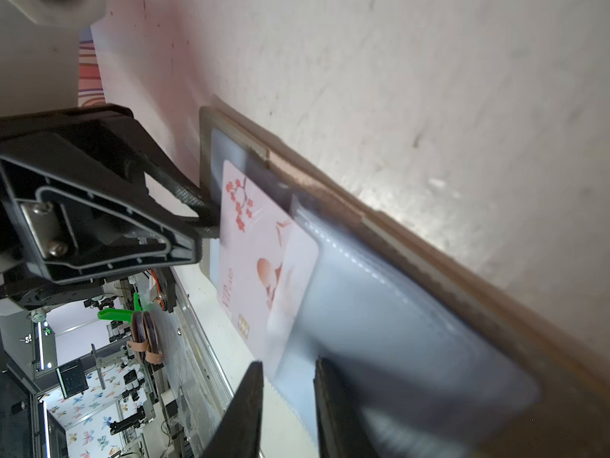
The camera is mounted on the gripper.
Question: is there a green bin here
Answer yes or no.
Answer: No

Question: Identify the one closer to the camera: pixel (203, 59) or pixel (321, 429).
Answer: pixel (321, 429)

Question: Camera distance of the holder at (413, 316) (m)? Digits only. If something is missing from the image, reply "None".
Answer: 0.062

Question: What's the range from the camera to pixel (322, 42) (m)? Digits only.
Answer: 0.068

